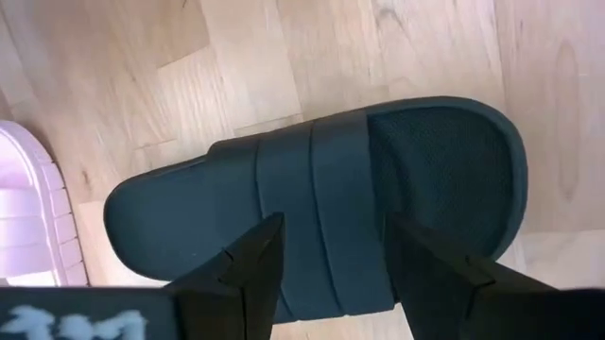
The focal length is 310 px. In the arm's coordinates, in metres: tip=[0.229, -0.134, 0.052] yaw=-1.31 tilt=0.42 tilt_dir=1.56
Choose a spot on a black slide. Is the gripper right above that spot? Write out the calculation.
Black slide: at (321, 208)
Where the gripper would land: (343, 212)
Gap right in the image ≈ -0.009 m
Gap up in the image ≈ 0.000 m
Image right, in the arm's axes = (cos(yaw), sin(yaw)) = (cos(-1.31), sin(-1.31)) = (0.258, -0.966)
Image up, in the arm's axes = (-sin(yaw), cos(yaw)) = (0.966, 0.258)
Move = gap right × image right + gap up × image up = -0.009 × (0.258, -0.966) + 0.000 × (0.966, 0.258) = (-0.002, 0.009) m
Goal = tip + move = (0.229, -0.134) + (-0.002, 0.009) = (0.227, -0.125) m
Length of the move = √((-0.002)² + 0.009²) = 0.009 m
Lined up (within 0.02 m)? 0.009 < 0.02, so yes
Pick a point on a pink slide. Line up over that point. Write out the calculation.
Pink slide: at (27, 217)
Where the gripper would land: (343, 212)
Gap right in the image ≈ -0.267 m
Gap up in the image ≈ -0.051 m
Image right, in the arm's axes = (cos(yaw), sin(yaw)) = (cos(-1.31), sin(-1.31)) = (0.258, -0.966)
Image up, in the arm's axes = (-sin(yaw), cos(yaw)) = (0.966, 0.258)
Move = gap right × image right + gap up × image up = -0.267 × (0.258, -0.966) + (-0.051) × (0.966, 0.258) = (-0.118, 0.245) m
Goal = tip + move = (0.229, -0.134) + (-0.118, 0.245) = (0.111, 0.111) m
Length of the move = √((-0.118)² + 0.245²) = 0.272 m
Already lined up (within 0.02 m)? 0.272 ≥ 0.02, so no
